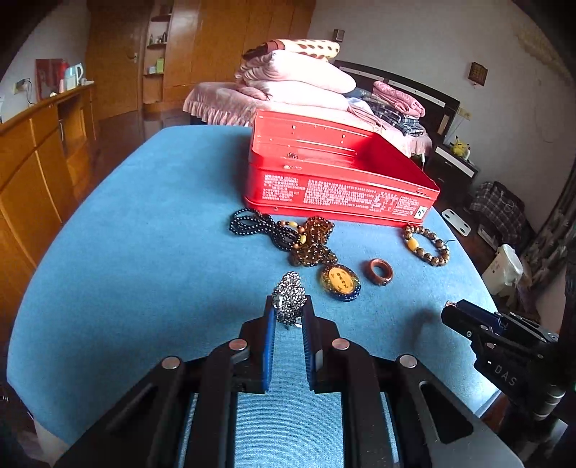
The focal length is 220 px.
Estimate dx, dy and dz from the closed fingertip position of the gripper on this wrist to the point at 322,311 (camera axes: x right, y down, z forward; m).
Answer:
(0.027, 0.017, 0.036)

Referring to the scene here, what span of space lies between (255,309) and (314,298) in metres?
0.048

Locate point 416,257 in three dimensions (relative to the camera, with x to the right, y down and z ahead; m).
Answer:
(0.156, 0.015, 0.237)

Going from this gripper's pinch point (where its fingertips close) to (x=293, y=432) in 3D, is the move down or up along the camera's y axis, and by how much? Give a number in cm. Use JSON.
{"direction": "down", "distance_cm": 8.0}

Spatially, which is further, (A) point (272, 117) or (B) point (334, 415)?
(A) point (272, 117)

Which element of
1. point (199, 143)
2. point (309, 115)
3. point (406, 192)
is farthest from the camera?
point (309, 115)

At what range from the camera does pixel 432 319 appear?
175mm

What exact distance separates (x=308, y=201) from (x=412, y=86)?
2732 mm

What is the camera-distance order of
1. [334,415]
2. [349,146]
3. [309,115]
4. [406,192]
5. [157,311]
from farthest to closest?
[309,115] → [349,146] → [406,192] → [157,311] → [334,415]

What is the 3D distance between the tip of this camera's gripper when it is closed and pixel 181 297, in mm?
84

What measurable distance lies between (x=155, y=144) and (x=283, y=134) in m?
0.252

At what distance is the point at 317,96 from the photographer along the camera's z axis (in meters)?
1.086

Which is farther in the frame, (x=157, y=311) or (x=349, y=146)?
(x=349, y=146)

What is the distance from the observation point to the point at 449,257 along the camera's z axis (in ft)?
0.781

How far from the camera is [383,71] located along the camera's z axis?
1.935 metres

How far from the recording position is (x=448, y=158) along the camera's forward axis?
1554mm

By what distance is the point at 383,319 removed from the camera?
0.169 metres

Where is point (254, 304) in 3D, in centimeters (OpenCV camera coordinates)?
(-2.5, 4.4, 16.2)

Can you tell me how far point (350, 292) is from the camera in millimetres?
178

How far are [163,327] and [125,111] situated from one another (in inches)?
154.74

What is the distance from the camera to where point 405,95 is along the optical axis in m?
1.287

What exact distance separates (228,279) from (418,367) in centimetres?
14.8

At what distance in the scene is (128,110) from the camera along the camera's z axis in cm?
231.5

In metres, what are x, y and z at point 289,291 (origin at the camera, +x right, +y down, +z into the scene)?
(0.001, 0.024, 0.112)

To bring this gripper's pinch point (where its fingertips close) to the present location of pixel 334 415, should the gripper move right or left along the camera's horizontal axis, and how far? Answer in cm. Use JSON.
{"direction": "right", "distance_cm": 3.0}

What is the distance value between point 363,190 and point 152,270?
0.730 ft
